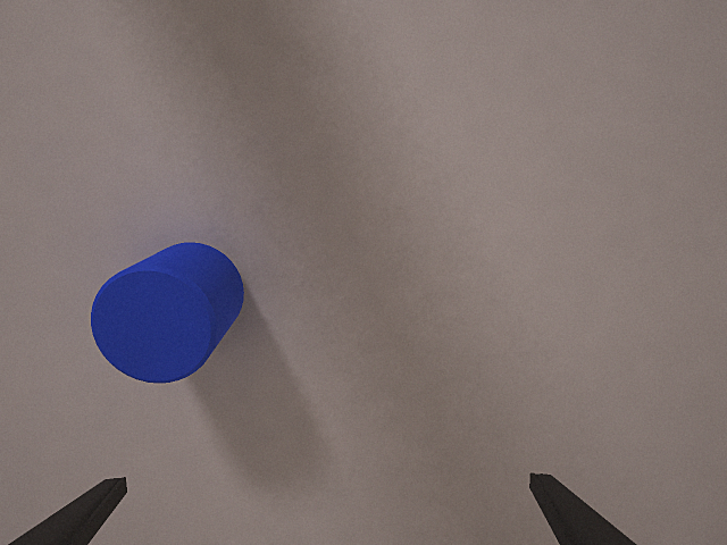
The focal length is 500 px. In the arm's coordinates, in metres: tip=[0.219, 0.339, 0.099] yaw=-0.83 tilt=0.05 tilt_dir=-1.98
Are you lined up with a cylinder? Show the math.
Cylinder: pixel (167, 312)
Going straight down, the gripper lands at: (338, 346)
Error right in the picture ≈ -0.053 m
Error up in the picture ≈ 0.031 m
Picture right, in the arm's axes = (cos(yaw), sin(yaw)) = (cos(-0.83), sin(-0.83)) = (0.675, -0.738)
Picture up, in the arm's axes = (-sin(yaw), cos(yaw)) = (0.738, 0.675)
Move = error right · picture right + error up · picture up = -0.053 · (0.675, -0.738) + 0.031 · (0.738, 0.675) = (-0.013, 0.060) m
New position = tip + move = (0.219, 0.339) + (-0.013, 0.060) = (0.206, 0.399) m
Length of the move = √((-0.013)² + 0.060²) = 0.061 m
Lined up (within 0.02 m)? 0.061 ≥ 0.02, so no
